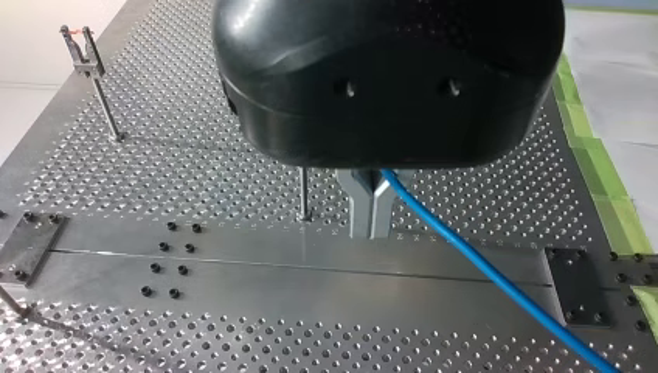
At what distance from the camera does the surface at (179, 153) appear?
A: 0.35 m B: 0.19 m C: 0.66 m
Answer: C
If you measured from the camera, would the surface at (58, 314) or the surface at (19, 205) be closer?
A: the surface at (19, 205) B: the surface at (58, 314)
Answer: B
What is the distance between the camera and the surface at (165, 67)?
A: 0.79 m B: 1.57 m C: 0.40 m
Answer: A
